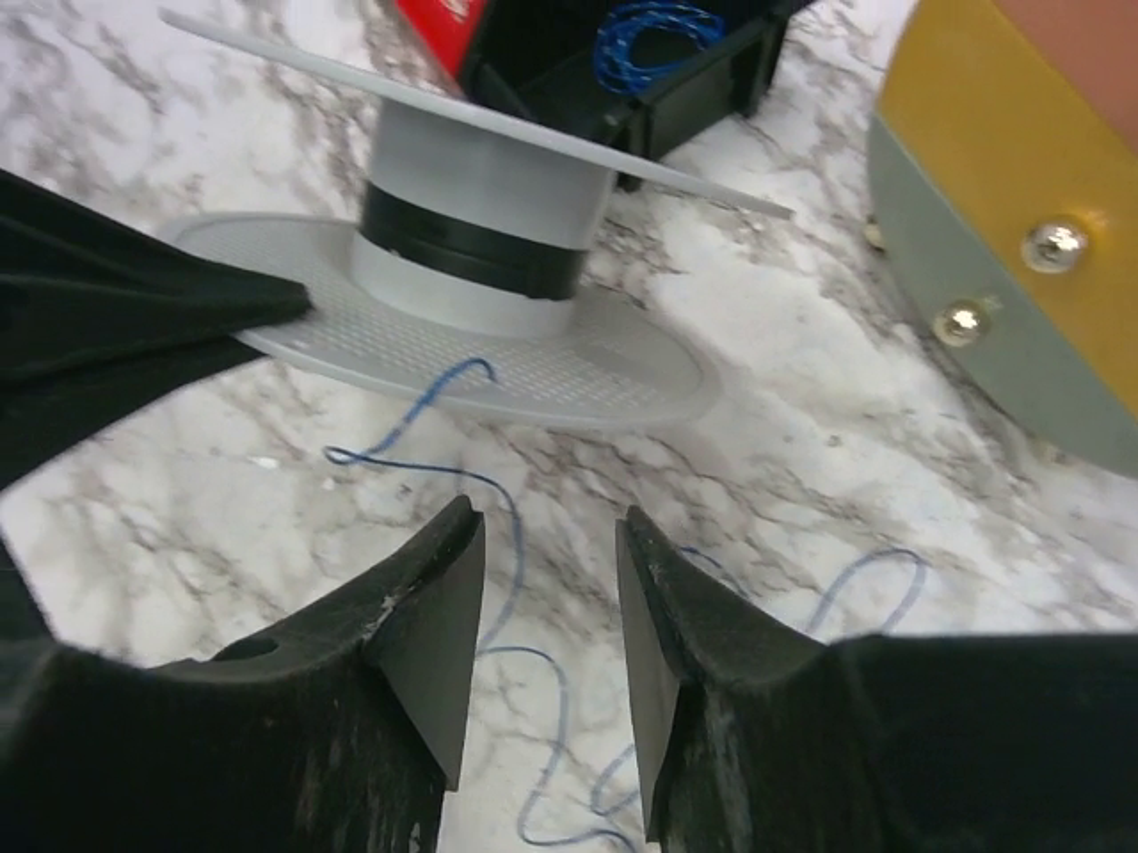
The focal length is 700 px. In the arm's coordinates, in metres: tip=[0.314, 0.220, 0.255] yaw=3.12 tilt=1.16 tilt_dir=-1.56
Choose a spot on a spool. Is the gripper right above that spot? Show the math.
Spool: pixel (459, 262)
Going straight down, the gripper lands at: (606, 593)
Gap right in the picture ≈ -0.031 m
Gap up in the picture ≈ 0.084 m
Picture right, in the arm's axes = (cos(yaw), sin(yaw)) = (cos(3.12), sin(3.12)) = (-1.000, 0.022)
Picture up, in the arm's axes = (-sin(yaw), cos(yaw)) = (-0.022, -1.000)
Move = gap right × picture right + gap up × picture up = -0.031 × (-1.000, 0.022) + 0.084 × (-0.022, -1.000) = (0.029, -0.085) m
Target = tip + move = (0.314, 0.220) + (0.029, -0.085) = (0.343, 0.135) m
Length of the move = √(0.029² + (-0.085)²) = 0.090 m
Lined up (within 0.02 m)? 0.090 ≥ 0.02, so no
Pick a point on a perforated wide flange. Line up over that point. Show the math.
Perforated wide flange: pixel (614, 372)
Going straight down, the gripper lands at: (606, 593)
Gap right in the picture ≈ 0.013 m
Gap up in the picture ≈ 0.057 m
Picture right, in the arm's axes = (cos(yaw), sin(yaw)) = (cos(3.12), sin(3.12)) = (-1.000, 0.022)
Picture up, in the arm's axes = (-sin(yaw), cos(yaw)) = (-0.022, -1.000)
Move = gap right × picture right + gap up × picture up = 0.013 × (-1.000, 0.022) + 0.057 × (-0.022, -1.000) = (-0.014, -0.057) m
Target = tip + move = (0.314, 0.220) + (-0.014, -0.057) = (0.300, 0.163) m
Length of the move = √((-0.014)² + (-0.057)²) = 0.059 m
Lined up before moving (within 0.02 m)? 0.059 ≥ 0.02, so no
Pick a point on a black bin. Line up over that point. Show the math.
Black bin: pixel (527, 63)
Going straight down, the gripper lands at: (606, 593)
Gap right in the picture ≈ -0.039 m
Gap up in the picture ≈ 0.330 m
Picture right, in the arm's axes = (cos(yaw), sin(yaw)) = (cos(3.12), sin(3.12)) = (-1.000, 0.022)
Picture up, in the arm's axes = (-sin(yaw), cos(yaw)) = (-0.022, -1.000)
Move = gap right × picture right + gap up × picture up = -0.039 × (-1.000, 0.022) + 0.330 × (-0.022, -1.000) = (0.032, -0.331) m
Target = tip + move = (0.314, 0.220) + (0.032, -0.331) = (0.346, -0.111) m
Length of the move = √(0.032² + (-0.331)²) = 0.333 m
Lined up before moving (within 0.02 m)? 0.333 ≥ 0.02, so no
